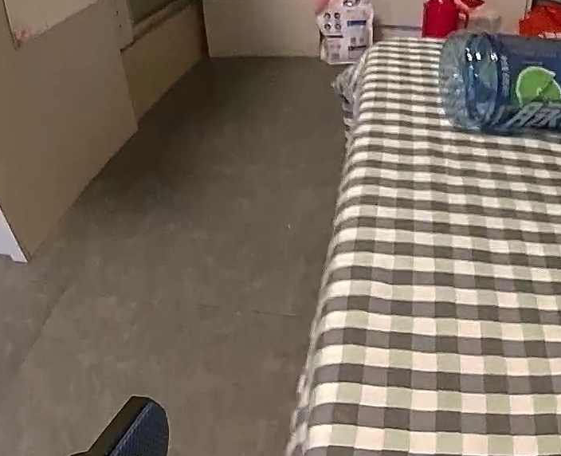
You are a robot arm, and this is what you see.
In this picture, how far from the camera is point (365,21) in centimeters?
165.3 cm
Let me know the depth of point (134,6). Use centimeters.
147.0 cm
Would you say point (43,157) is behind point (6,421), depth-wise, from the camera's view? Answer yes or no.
yes
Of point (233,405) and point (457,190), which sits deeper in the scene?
point (233,405)
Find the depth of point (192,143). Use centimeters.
139.3 cm
